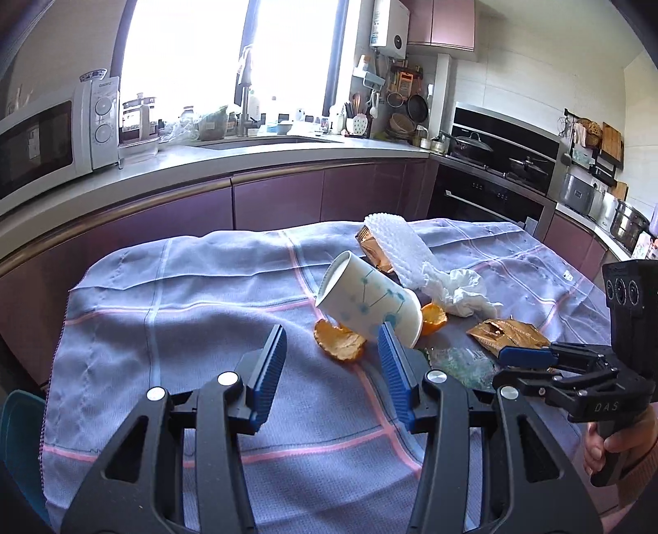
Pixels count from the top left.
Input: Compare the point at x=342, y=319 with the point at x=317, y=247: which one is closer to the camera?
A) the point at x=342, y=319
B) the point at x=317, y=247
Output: A
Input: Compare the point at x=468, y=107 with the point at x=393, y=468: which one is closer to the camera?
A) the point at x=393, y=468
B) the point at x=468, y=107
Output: A
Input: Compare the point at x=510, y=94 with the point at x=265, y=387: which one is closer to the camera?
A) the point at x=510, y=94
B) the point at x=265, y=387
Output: B
